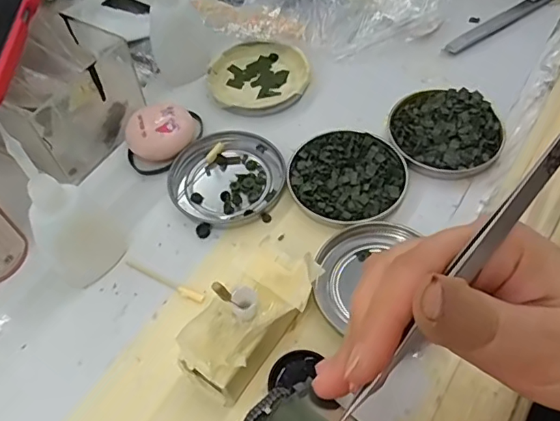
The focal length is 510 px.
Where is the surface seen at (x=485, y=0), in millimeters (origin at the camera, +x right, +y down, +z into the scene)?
(185, -189, 462)

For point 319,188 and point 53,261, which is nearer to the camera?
point 53,261

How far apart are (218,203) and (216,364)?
0.408 feet

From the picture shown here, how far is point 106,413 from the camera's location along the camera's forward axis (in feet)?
0.908

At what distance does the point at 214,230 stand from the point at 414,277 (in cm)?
18.8

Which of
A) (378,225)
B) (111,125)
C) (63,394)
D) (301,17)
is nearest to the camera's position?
(63,394)

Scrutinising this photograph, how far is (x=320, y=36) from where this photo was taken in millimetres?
427

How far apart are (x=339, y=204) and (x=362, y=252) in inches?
1.40

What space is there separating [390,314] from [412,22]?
1.069 ft

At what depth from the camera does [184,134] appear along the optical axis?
0.369m

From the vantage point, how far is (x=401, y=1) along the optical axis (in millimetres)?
427

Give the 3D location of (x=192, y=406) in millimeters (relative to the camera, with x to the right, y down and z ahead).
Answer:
(-47, 105, 275)

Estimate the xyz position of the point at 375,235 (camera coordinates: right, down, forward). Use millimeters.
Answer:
(60, 15, 320)

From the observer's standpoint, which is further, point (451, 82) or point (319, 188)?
point (451, 82)

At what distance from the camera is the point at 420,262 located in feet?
0.574

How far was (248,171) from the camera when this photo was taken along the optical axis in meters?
0.362

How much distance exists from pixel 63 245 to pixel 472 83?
313 mm

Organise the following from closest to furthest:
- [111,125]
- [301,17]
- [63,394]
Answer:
[63,394] < [111,125] < [301,17]

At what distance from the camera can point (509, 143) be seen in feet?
1.187

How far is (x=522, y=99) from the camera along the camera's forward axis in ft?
1.270

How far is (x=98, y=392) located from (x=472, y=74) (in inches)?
13.52

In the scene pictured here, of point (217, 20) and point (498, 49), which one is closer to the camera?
point (498, 49)

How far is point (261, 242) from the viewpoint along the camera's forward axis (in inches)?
11.56
